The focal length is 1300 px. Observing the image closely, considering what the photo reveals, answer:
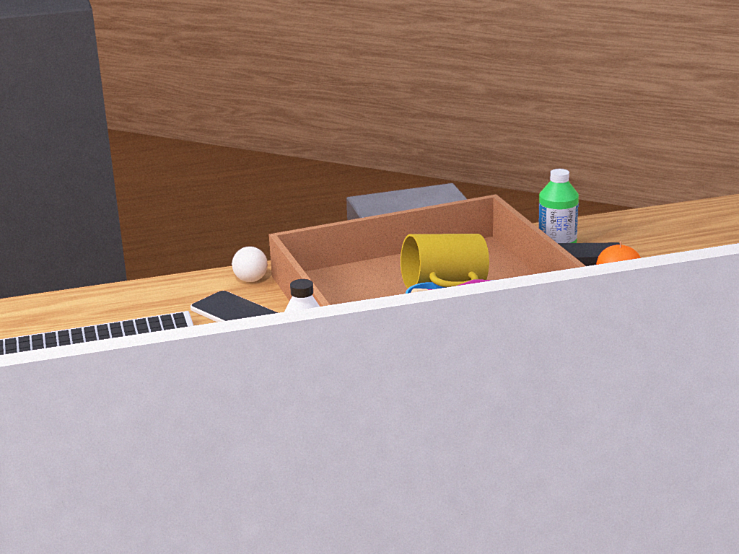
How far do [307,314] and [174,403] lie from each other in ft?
0.454

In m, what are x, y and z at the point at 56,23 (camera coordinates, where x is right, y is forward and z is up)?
(-0.646, 2.677, 0.524)

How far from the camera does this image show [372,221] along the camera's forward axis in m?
2.116

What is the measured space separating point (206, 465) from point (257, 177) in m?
3.983

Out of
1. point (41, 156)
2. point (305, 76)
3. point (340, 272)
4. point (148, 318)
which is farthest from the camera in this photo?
point (305, 76)

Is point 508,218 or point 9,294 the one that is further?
point 9,294

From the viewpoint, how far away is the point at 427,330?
1157 mm

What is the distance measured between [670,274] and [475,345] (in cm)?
19.6

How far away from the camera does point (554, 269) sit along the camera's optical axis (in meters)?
2.005

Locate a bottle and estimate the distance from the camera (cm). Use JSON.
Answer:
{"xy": [559, 208], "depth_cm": 211.6}

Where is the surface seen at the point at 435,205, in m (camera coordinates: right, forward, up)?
(0.110, 2.153, 0.118)

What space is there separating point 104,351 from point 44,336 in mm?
870

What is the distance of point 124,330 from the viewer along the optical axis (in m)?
1.914

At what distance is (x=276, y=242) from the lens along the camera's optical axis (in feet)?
6.693

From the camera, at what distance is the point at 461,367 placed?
1.183 m

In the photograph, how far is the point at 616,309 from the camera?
120.1 cm

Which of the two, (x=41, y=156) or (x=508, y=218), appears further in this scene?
(x=41, y=156)

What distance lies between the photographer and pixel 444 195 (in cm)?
406.4
